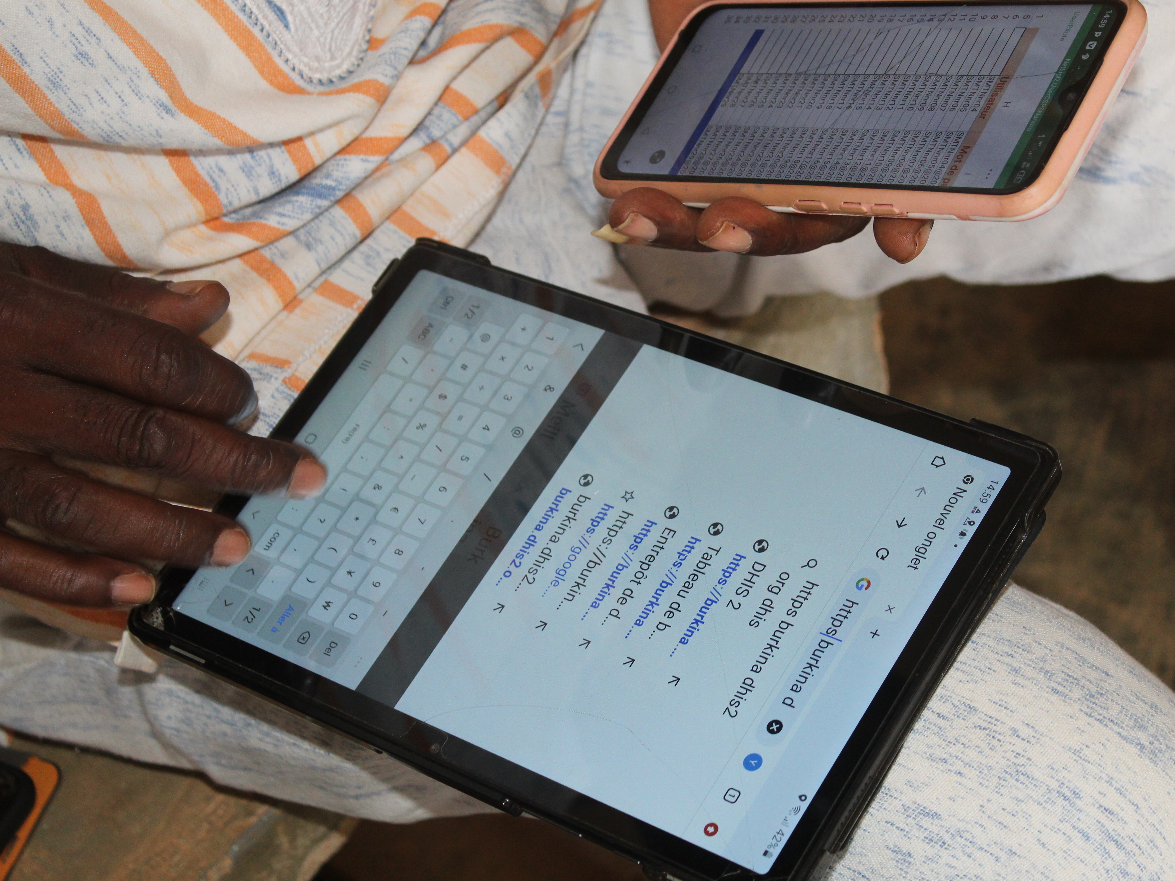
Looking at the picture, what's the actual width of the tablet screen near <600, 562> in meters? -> about 0.131 metres
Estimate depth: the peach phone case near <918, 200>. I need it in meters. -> about 0.445 metres
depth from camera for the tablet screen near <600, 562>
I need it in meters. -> about 0.430 metres
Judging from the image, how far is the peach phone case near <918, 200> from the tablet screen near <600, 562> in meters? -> about 0.147 metres
